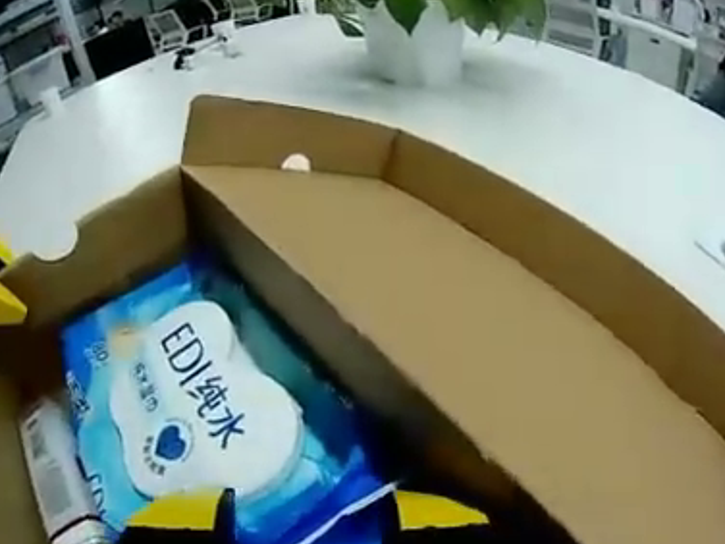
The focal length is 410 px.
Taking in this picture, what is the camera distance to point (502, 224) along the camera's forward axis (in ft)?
0.758

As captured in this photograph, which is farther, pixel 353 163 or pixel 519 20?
pixel 519 20

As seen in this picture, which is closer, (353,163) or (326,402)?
(326,402)

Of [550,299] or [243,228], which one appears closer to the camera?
[243,228]

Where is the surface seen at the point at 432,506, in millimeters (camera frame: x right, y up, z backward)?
(19, -56, -86)

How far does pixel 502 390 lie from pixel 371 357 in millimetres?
36

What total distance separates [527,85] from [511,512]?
0.603 meters

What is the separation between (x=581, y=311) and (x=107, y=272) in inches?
9.83

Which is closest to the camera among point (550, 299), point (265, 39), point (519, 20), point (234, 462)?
point (234, 462)

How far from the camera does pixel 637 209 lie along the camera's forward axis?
291 mm

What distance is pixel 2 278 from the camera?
14.1cm

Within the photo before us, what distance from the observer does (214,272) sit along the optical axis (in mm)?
201

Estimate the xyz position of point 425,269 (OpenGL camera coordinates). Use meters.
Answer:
(0.025, 0.001, -0.159)

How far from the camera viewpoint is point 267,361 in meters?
0.158

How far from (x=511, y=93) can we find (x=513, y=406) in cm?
52.2

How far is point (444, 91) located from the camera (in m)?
0.501

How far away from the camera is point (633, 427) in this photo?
0.350 ft

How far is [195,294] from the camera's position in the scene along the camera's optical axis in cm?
20.0

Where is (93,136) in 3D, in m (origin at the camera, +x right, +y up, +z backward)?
(-0.461, 0.256, -0.574)

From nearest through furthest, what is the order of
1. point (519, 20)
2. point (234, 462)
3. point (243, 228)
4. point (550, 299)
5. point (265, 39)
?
1. point (234, 462)
2. point (243, 228)
3. point (550, 299)
4. point (519, 20)
5. point (265, 39)

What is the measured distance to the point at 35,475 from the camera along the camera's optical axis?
4.80 inches

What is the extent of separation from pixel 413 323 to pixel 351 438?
0.138 ft

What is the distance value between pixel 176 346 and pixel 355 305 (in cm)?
10.4
